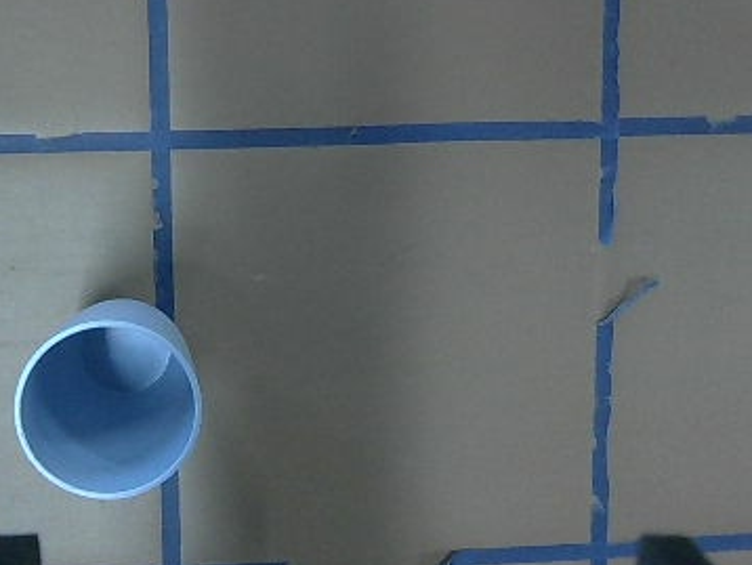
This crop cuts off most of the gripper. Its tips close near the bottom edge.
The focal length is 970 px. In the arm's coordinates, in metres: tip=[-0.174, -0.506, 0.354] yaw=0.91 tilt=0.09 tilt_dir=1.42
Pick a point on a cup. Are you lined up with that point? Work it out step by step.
Cup: pixel (108, 410)
Spot straight below the gripper: (229, 273)
Error right in the picture ≈ -0.065 m
Error up in the picture ≈ -0.067 m
Picture right, in the arm's axes = (cos(yaw), sin(yaw)) = (cos(0.91), sin(0.91)) = (0.614, 0.790)
Picture up, in the arm's axes = (-sin(yaw), cos(yaw)) = (-0.790, 0.614)
Move = error right · picture right + error up · picture up = -0.065 · (0.614, 0.790) + (-0.067) · (-0.790, 0.614) = (0.013, -0.092) m
Target = tip + move = (-0.174, -0.506) + (0.013, -0.092) = (-0.161, -0.598) m
Length of the move = √(0.013² + (-0.092)²) = 0.093 m
Lined up (within 0.02 m)? 0.093 ≥ 0.02, so no
